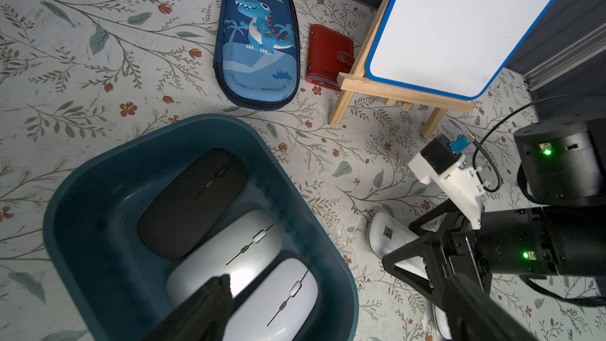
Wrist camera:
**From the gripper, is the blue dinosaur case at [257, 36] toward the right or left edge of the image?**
left

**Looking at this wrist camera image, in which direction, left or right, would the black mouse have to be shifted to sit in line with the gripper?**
right

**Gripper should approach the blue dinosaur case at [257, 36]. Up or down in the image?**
up

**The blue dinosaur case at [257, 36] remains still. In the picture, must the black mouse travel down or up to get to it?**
up

